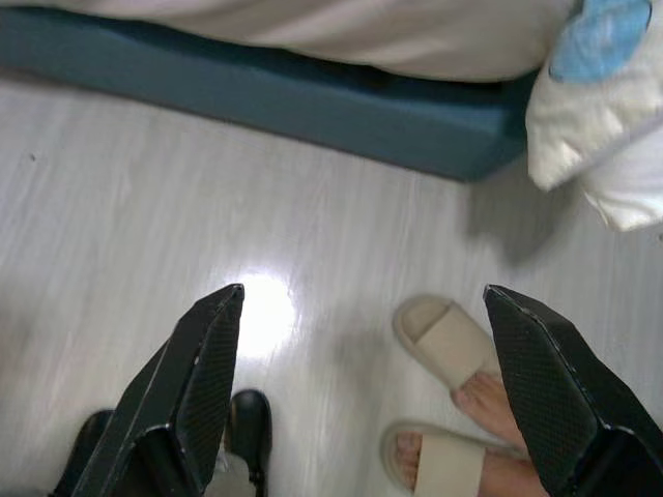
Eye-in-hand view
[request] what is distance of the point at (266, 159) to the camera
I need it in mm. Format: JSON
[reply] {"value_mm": 770}
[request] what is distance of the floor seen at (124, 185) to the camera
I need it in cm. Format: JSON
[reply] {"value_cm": 74}
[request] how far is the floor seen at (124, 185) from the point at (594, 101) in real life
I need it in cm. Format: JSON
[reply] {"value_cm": 70}
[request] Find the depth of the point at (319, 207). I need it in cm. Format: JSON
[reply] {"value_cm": 75}
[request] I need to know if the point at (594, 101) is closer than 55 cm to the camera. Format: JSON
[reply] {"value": true}
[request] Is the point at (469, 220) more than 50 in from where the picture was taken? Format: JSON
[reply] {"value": false}
